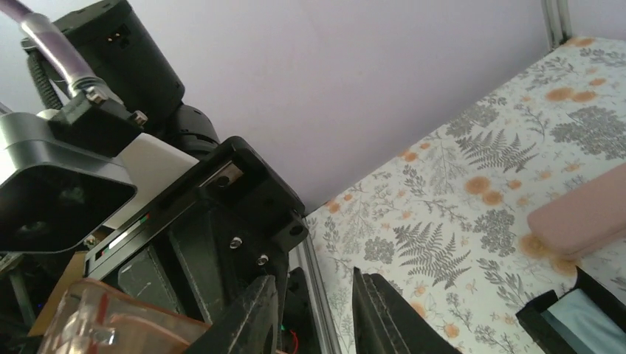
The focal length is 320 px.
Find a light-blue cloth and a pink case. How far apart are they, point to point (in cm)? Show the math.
Light-blue cloth: at (585, 327), depth ≈ 32.9 cm
Pink case: at (579, 221), depth ≈ 38.4 cm
Offset in the image plane ≈ 11.1 cm
Depth offset = 38.4 − 32.9 = 5.5 cm
Distance = √(offset in the image plane² + depth offset²) = √(11.1² + 5.5²) = 12.4 cm
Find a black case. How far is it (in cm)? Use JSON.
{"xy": [601, 295], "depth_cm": 31.7}
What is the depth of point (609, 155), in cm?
44.9
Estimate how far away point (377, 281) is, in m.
0.085
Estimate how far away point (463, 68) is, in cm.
71.3
